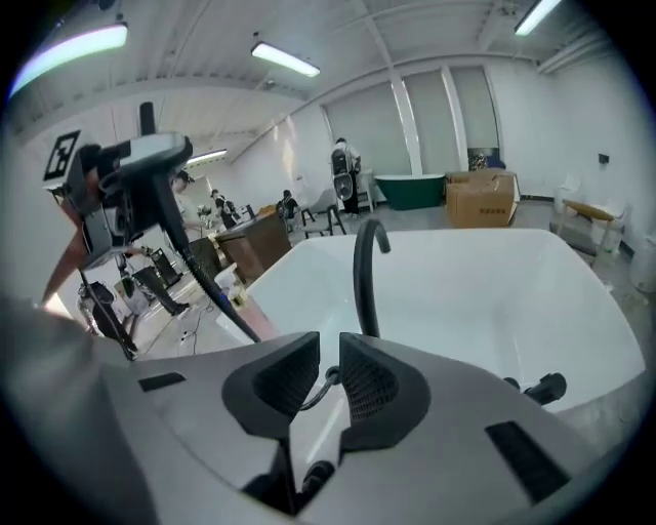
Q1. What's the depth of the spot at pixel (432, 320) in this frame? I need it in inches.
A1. 28.7in

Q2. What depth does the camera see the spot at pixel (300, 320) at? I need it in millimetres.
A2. 874mm

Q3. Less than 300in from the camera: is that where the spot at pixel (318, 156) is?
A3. yep

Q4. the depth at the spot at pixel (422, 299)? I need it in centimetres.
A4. 75.6cm

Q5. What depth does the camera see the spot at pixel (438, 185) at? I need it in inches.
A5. 84.3in

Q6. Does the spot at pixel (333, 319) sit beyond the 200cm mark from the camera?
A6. nope

